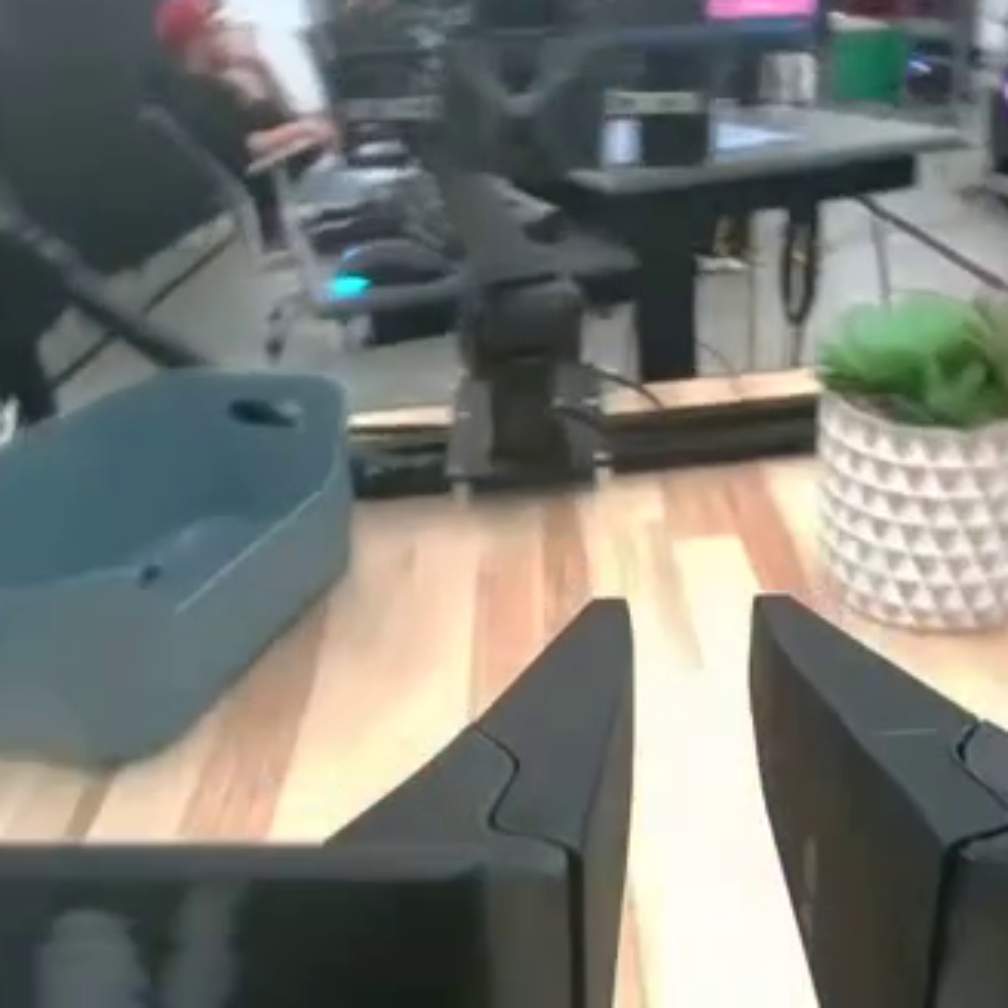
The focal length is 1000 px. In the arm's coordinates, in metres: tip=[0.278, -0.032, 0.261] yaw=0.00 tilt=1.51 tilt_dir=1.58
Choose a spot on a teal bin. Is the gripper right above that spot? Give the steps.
Teal bin: pixel (78, 588)
Where the gripper would land: below the image
Error right in the image ≈ -0.260 m
Error up in the image ≈ 0.297 m
Image right, in the arm's axes = (cos(yaw), sin(yaw)) = (cos(0.00), sin(0.00)) = (1.000, 0.000)
Image up, in the arm's axes = (-sin(yaw), cos(yaw)) = (0.000, 1.000)
Move = error right · image right + error up · image up = -0.260 · (1.000, 0.000) + 0.297 · (0.000, 1.000) = (-0.260, 0.297) m
New position = tip + move = (0.278, -0.032) + (-0.260, 0.297) = (0.018, 0.265) m
Length of the move = √((-0.260)² + 0.297²) = 0.395 m
Lined up (within 0.02 m)? 0.395 ≥ 0.02, so no
